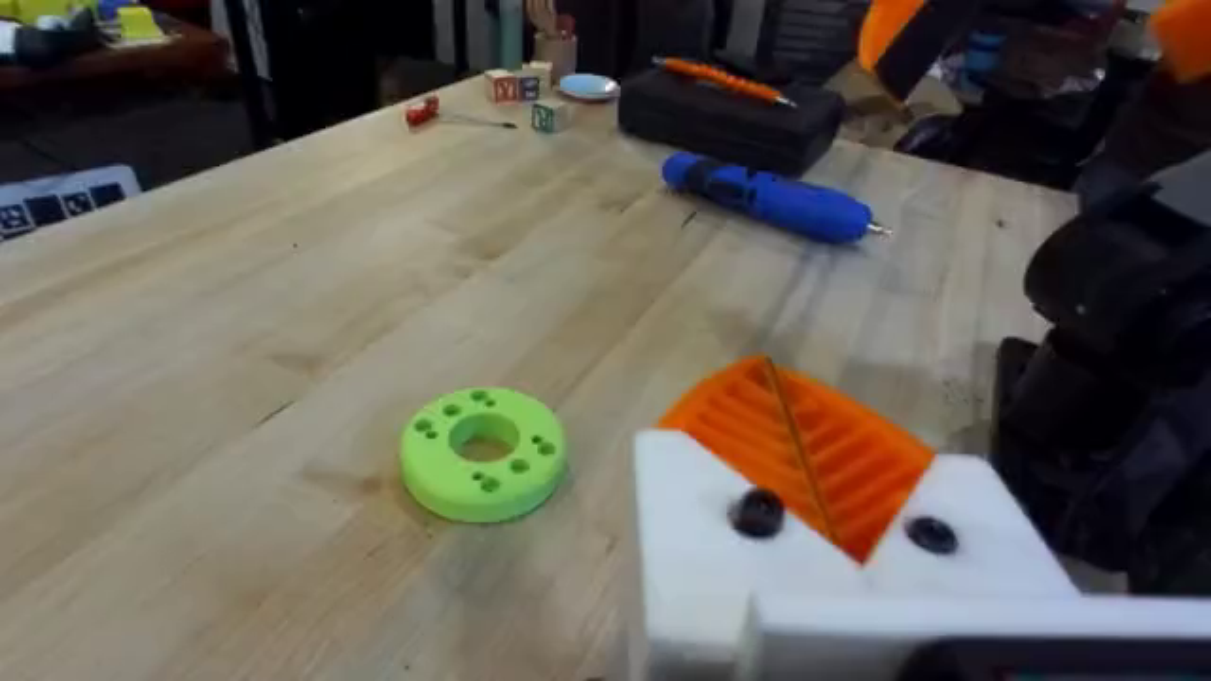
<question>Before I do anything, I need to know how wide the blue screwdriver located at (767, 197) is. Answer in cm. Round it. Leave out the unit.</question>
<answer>5</answer>
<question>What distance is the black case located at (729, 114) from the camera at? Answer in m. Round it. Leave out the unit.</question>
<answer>0.75</answer>
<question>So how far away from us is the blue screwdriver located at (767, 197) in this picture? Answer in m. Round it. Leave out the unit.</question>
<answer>0.65</answer>
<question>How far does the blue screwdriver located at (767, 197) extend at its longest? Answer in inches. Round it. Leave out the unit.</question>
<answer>9</answer>
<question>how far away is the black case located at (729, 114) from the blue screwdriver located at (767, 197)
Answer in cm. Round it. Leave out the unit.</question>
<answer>15</answer>
